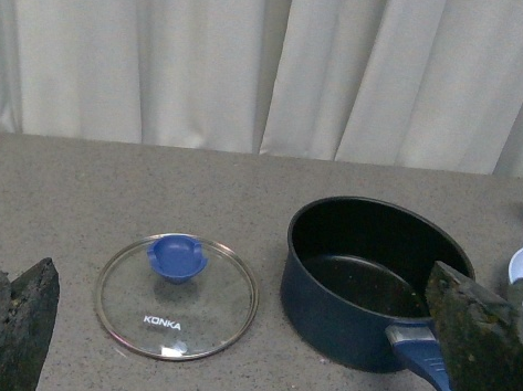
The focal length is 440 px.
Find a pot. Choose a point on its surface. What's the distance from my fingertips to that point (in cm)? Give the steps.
Where the fingertips would meet: at (243, 274), depth ≈ 10.2 cm
Pot: at (362, 254), depth ≈ 51.2 cm
Forward = object depth - fingertip depth = 51.2 - 10.2 = 41.0 cm
Right of the fingertips ≈ 18.0 cm
Down from the fingertips ≈ 5.1 cm
Distance = √(forward² + right² + down²) = √(41.0² + 18.0² + 5.1²) = 45.1 cm
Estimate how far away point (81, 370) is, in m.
0.383
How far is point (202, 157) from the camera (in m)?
0.714
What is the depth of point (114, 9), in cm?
61.6
